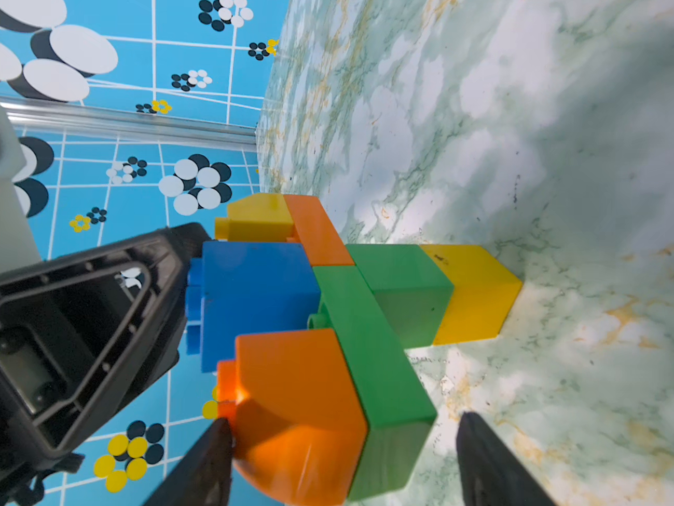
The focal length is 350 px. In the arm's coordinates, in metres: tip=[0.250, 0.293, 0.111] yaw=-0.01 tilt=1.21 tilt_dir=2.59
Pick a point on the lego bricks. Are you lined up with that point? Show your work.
Lego bricks: pixel (292, 418)
Where the gripper would land if lowered straight down: (338, 436)
Error right in the image ~ 0.013 m (measured in the arm's xy plane; from this camera angle, the point appears left of the landing spot)
Error up in the image ~ 0.012 m
Image right, in the arm's axes = (cos(yaw), sin(yaw)) = (cos(-0.01), sin(-0.01)) = (1.000, -0.010)
Image up, in the arm's axes = (-sin(yaw), cos(yaw)) = (0.010, 1.000)
Move = error right * image right + error up * image up = 0.013 * (1.000, -0.010) + 0.012 * (0.010, 1.000) = (0.013, 0.012) m
Target = tip + move = (0.250, 0.293) + (0.013, 0.012) = (0.263, 0.305) m
Length of the move = sqrt(0.013**2 + 0.012**2) = 0.018 m
Lined up (within 0.02 m)? 0.018 < 0.02, so yes
